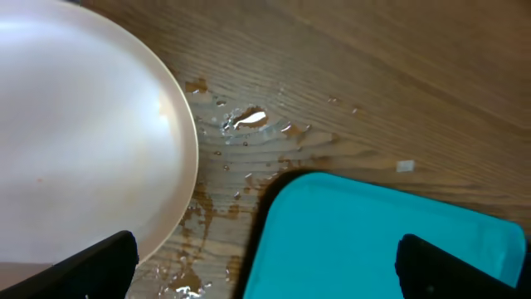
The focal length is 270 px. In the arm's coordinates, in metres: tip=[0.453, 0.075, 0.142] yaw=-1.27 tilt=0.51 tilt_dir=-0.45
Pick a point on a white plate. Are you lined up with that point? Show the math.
White plate: pixel (98, 138)
Spot straight below the gripper: (205, 176)
Gap right in the picture ≈ -0.077 m
Gap up in the picture ≈ 0.033 m
Picture right, in the arm's axes = (cos(yaw), sin(yaw)) = (cos(-1.27), sin(-1.27)) = (0.296, -0.955)
Picture up, in the arm's axes = (-sin(yaw), cos(yaw)) = (0.955, 0.296)
Move = gap right × picture right + gap up × picture up = -0.077 × (0.296, -0.955) + 0.033 × (0.955, 0.296) = (0.009, 0.083) m
Goal = tip + move = (0.453, 0.075) + (0.009, 0.083) = (0.462, 0.158) m
Distance to move = √(0.009² + 0.083²) = 0.083 m
Lined up (within 0.02 m)? 0.083 ≥ 0.02, so no
